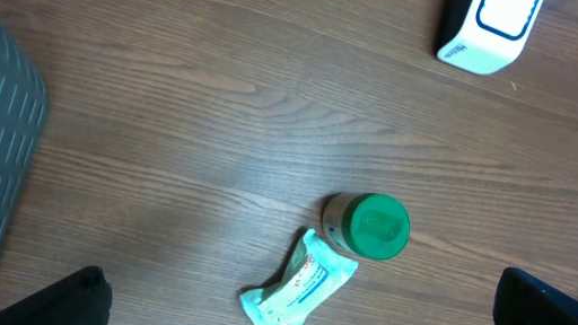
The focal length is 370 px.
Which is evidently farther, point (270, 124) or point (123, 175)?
point (270, 124)

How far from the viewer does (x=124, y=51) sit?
0.397m

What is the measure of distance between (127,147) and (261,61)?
0.589 feet

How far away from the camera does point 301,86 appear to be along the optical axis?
17.46 inches

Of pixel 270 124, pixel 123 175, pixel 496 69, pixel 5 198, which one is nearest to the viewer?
pixel 5 198

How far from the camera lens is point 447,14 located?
1.622ft

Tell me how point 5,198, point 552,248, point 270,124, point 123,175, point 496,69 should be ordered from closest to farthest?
point 5,198 → point 123,175 → point 270,124 → point 496,69 → point 552,248

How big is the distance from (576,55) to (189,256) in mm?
628

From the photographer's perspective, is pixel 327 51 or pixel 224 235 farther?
pixel 327 51

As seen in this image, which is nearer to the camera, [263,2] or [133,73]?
[133,73]

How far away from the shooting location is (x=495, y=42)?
0.435 metres

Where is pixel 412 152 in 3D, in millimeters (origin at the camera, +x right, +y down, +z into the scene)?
(159, -12, 474)

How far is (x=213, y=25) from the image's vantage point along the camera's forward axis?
42.2 centimetres

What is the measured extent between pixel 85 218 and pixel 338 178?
0.282m

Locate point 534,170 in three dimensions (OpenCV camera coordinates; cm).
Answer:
(35.0, 1.2, 51.9)

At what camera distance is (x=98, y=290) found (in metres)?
0.092

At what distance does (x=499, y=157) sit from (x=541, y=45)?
0.188 metres

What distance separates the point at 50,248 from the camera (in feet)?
1.207

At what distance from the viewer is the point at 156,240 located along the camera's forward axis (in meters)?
0.392

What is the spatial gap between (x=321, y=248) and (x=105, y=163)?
0.250 metres

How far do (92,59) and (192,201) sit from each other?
186mm

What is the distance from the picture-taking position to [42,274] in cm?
36.5

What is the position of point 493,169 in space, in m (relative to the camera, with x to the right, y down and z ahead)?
(0.282, 0.010, 0.502)
